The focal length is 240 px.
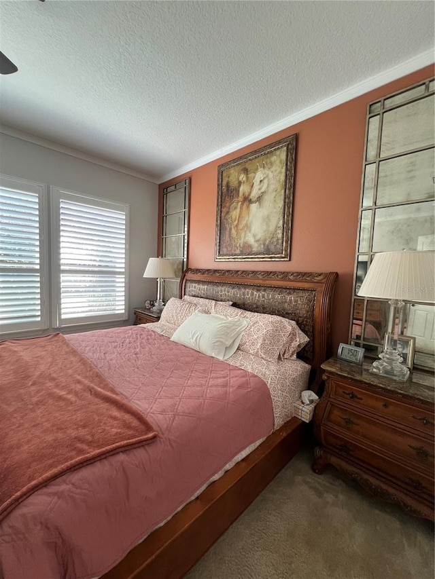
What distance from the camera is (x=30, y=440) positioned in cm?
93

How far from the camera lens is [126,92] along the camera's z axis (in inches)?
79.0

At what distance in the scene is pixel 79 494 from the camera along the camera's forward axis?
77 centimetres

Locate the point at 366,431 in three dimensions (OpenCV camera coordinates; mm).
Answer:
(903, 864, 1436)

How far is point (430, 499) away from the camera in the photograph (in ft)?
4.06

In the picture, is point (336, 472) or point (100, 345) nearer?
point (336, 472)

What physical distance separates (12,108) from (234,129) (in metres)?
2.17

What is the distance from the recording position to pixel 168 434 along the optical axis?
102 centimetres

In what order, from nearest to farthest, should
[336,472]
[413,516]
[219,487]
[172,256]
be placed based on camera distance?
[219,487], [413,516], [336,472], [172,256]

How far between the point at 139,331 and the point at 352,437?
6.68 ft

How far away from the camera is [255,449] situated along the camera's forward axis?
1.41m

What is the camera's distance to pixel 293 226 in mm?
2305

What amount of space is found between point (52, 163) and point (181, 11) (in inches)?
94.6

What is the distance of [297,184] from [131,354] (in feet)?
7.04

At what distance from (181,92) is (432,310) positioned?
251cm

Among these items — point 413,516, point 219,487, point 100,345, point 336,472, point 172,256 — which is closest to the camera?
point 219,487

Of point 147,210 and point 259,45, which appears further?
point 147,210

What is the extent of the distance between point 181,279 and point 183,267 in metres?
0.25

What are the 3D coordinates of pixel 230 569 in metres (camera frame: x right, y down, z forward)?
(0.06, 1.35, 1.13)

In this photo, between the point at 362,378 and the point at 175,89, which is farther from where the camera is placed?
the point at 175,89

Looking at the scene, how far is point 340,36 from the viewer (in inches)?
57.8

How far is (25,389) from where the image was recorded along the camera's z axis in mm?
1313

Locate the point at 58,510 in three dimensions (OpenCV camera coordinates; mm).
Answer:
(-490, 679, 725)
